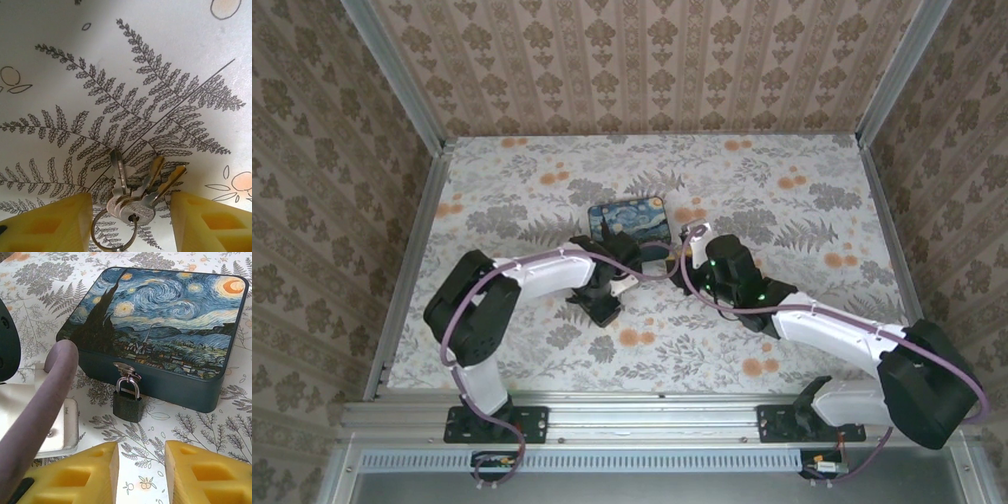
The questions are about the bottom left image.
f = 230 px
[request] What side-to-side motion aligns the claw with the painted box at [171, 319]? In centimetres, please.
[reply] right 3.1 centimetres
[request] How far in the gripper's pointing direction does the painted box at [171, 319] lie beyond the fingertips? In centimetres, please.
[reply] 14.3 centimetres
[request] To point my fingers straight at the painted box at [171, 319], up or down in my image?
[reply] up
